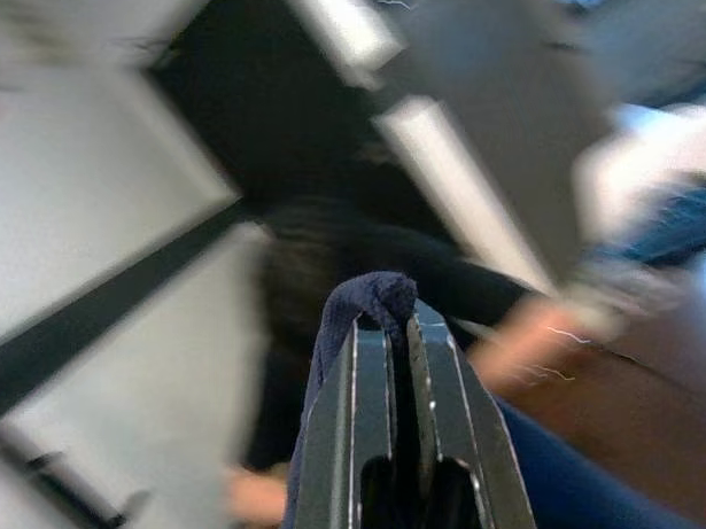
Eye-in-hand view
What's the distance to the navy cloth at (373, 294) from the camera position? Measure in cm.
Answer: It's 10 centimeters away.
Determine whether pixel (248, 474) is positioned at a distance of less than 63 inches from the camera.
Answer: Yes.
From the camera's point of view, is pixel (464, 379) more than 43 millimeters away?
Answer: Yes.
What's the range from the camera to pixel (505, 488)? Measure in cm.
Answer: Looks like 6 centimeters.
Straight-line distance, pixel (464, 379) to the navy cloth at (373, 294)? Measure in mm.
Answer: Roughly 31 millimeters.
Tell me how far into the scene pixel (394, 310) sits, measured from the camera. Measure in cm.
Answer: About 10 centimeters from the camera.
